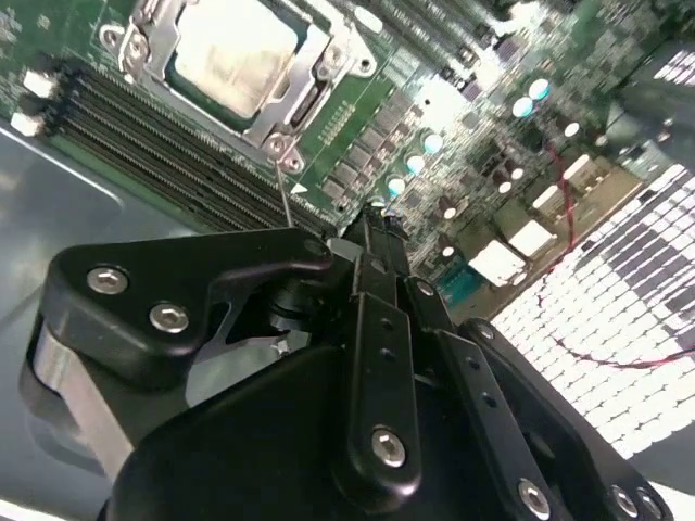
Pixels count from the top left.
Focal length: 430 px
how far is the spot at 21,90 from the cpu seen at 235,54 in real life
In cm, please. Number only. 10.3
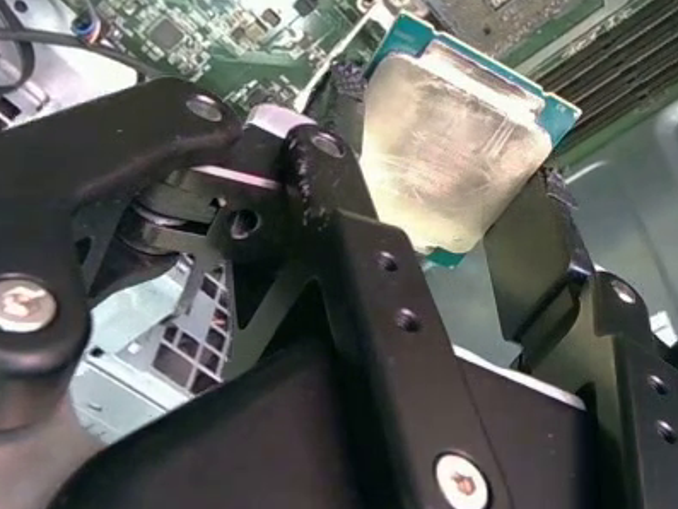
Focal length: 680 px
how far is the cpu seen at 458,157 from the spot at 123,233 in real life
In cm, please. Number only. 7.3
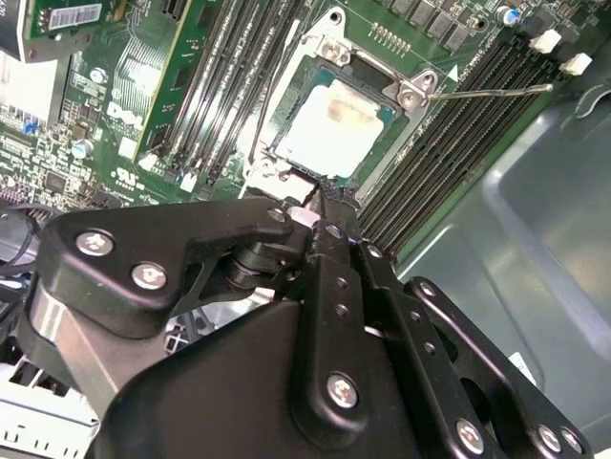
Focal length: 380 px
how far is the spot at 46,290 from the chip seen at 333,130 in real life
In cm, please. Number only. 16.0
